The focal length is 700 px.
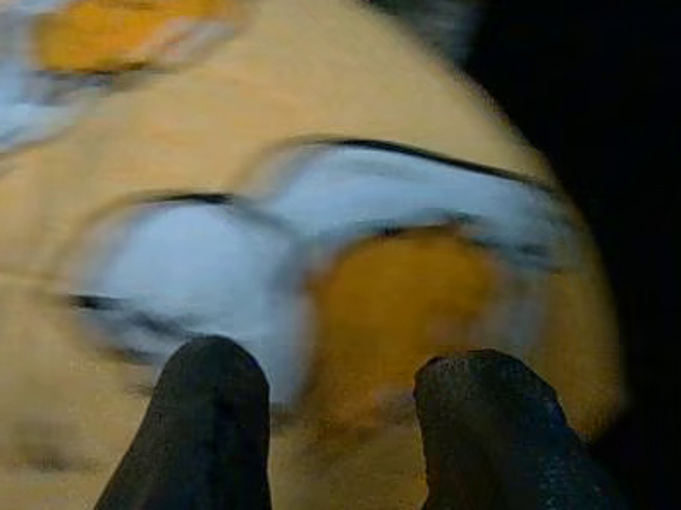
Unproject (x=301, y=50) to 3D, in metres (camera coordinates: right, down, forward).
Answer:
(-0.019, -0.095, 0.336)

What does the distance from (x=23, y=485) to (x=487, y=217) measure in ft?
0.678

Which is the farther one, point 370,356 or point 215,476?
point 370,356

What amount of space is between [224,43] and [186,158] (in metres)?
0.082

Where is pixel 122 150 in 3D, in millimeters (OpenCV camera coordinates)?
(-85, -40, 268)

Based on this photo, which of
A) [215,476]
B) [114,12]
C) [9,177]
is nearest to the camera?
[215,476]

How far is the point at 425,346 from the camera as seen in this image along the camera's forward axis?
27.9cm

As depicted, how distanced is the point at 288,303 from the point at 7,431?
0.105 meters

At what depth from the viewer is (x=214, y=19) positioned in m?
0.344

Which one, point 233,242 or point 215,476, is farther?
point 233,242

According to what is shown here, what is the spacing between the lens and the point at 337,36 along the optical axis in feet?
1.160

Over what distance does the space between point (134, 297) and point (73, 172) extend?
57 mm

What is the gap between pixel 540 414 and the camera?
7.6 centimetres

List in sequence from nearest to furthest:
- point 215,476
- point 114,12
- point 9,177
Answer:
point 215,476
point 9,177
point 114,12

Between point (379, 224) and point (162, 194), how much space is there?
8.5 centimetres

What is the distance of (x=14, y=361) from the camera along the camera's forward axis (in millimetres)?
218

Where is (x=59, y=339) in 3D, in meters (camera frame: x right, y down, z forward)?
(-0.094, 0.028, 0.225)

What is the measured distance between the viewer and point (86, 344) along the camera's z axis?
0.228 metres

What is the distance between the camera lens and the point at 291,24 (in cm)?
35.2

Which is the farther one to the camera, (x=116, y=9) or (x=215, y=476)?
(x=116, y=9)

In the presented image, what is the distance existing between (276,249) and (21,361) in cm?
9.7

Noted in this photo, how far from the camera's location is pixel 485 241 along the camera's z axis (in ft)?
0.981

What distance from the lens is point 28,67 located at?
29.7cm
